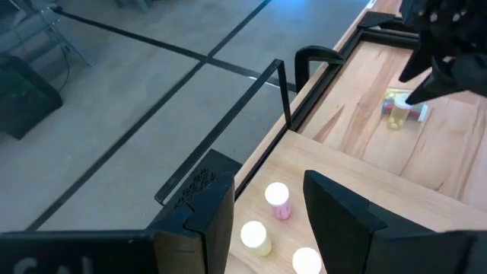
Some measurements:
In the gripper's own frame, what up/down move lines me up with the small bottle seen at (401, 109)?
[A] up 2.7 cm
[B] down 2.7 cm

[B] down 2.7 cm

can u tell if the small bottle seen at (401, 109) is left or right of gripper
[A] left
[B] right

[B] right

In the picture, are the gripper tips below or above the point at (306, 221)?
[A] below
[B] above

[B] above

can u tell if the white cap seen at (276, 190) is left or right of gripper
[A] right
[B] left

[A] right

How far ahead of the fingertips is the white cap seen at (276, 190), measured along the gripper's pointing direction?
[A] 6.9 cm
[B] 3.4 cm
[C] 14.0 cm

[C] 14.0 cm

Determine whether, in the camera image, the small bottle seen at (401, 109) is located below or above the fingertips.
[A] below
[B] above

[B] above

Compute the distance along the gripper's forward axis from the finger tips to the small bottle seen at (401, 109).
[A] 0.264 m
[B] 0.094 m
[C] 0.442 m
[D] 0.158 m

[A] 0.264 m

